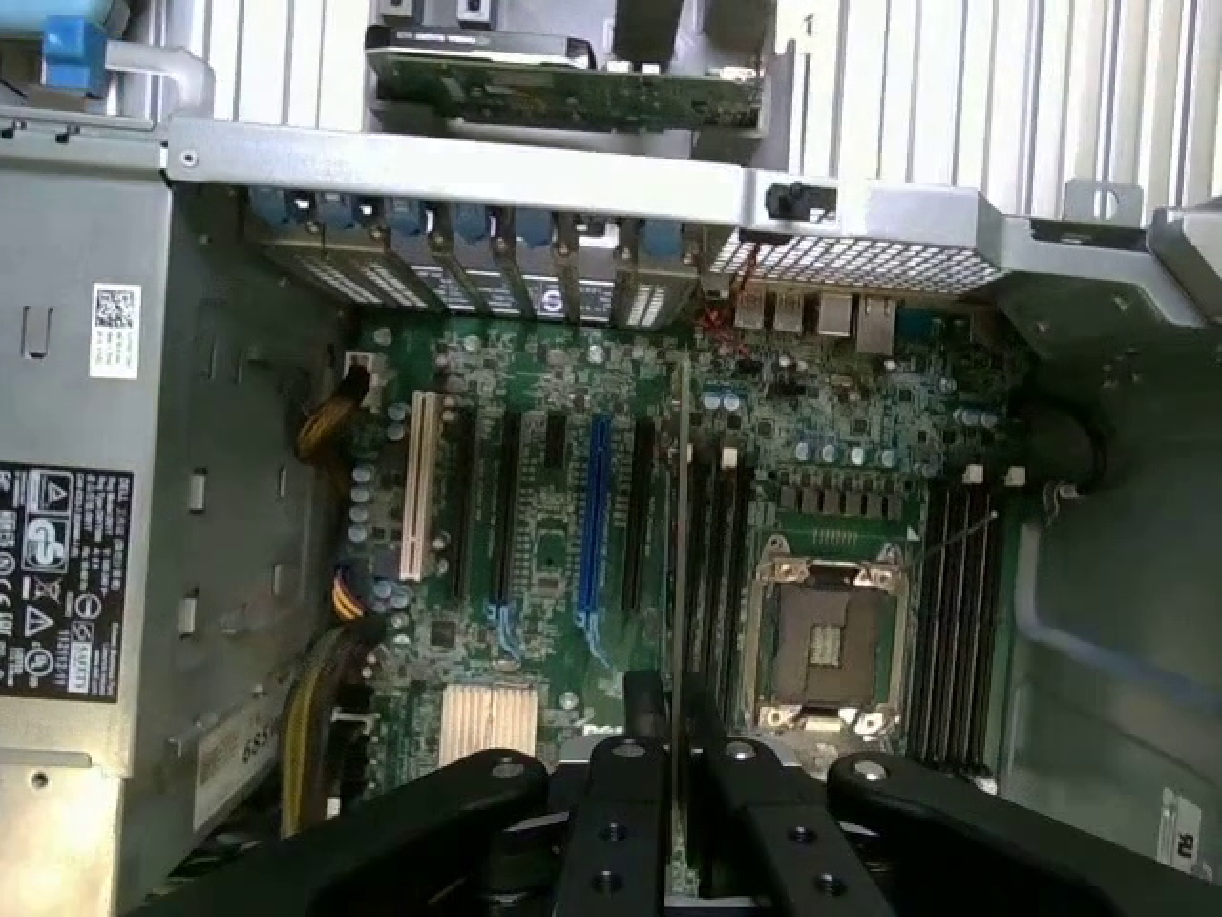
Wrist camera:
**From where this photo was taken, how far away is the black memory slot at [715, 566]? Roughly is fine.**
36 cm

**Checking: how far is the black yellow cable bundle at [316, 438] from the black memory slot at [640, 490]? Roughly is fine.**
15 cm

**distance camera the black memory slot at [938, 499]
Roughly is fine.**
36 cm

